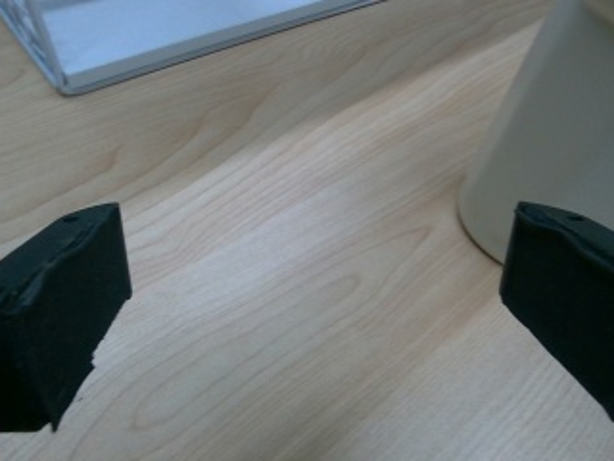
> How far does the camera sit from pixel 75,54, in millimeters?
236 millimeters
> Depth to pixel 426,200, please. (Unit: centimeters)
22.1 centimeters
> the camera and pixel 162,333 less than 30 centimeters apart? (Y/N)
Y
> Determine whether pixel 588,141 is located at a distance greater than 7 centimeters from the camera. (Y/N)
Y
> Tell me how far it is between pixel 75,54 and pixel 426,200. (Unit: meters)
0.217 meters
